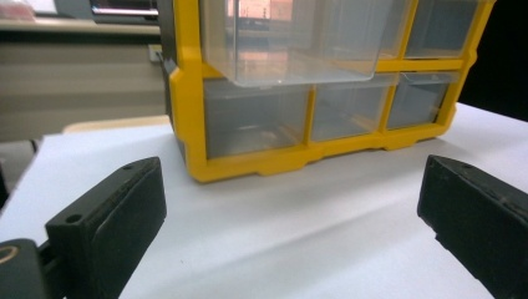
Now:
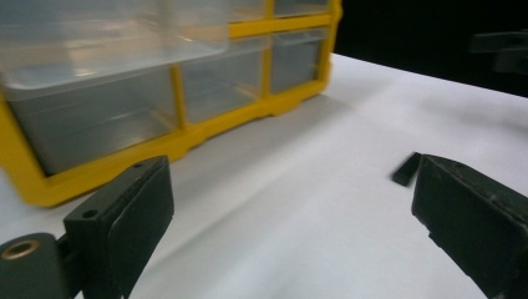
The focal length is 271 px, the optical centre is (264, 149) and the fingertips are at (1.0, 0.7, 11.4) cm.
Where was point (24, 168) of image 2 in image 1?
[198, 149]
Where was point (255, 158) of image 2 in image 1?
[367, 183]
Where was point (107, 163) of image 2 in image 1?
[243, 160]
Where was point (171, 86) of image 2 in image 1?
[305, 106]
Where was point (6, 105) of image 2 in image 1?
[203, 101]
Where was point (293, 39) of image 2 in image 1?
[419, 79]
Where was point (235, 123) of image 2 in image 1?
[349, 150]
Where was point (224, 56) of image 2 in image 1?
[356, 86]
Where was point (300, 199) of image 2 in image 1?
[412, 229]
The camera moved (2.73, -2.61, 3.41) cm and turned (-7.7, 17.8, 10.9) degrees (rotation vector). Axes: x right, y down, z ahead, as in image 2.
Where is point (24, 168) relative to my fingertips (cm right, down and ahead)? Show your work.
In image 1: (198, 149)
Lens distortion: small
With the camera's turn undone = (198, 149) rotated by (7.7, -17.8, -10.9) degrees = (95, 133)
Parallax in x = 95 − 24 = 71 px
Pixels from centre = 95 − 264 = -169 px
Depth = (focal length × move right − pixels from centre × move ahead) ÷ parallax = (271 × 2.73 − (-169) × 3.41) ÷ 71 = (739.83 − (-576.29)) ÷ 71 = 1316.12 ÷ 71 = 18.5 cm
Right of the camera ≈ -16.6 cm
Down from the camera ≈ 1.3 cm
From the fingertips = (right, down, depth) − fingertips = (-16.6, 1.3, 18.5) − (1.0, 0.7, 11.4) = (-17.6, 0.6, 7.1) cm
Between the fingers? no
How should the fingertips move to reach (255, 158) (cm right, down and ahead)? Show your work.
In image 1: (367, 183)
Lens distortion: small
With the camera's turn undone = (367, 183) rotated by (7.7, -17.8, -10.9) degrees = (279, 134)
Parallax in x = 279 − 255 = 24 px
Pixels from centre = 279 − 264 = 15 px
Depth = (focal length × move right − pixels from centre × move ahead) ÷ parallax = (271 × 2.73 − 15 × 3.41) ÷ 24 = (739.83 − 51.15) ÷ 24 = 688.68 ÷ 24 = 28.7 cm
Right of the camera = (x − centre x) × depth ÷ focal length = (255 − 264) × 28.7 ÷ 271 = -1.0 cm
Down from the camera = (y − centre y) × depth ÷ focal length = (158 − 149) × 28.7 ÷ 271 = 1.0 cm
From the fingertips = (right, down, depth) − fingertips = (-1.0, 1.0, 28.7) − (1.0, 0.7, 11.4) = (-2.0, 0.3, 17.3) cm
Between the fingers? no
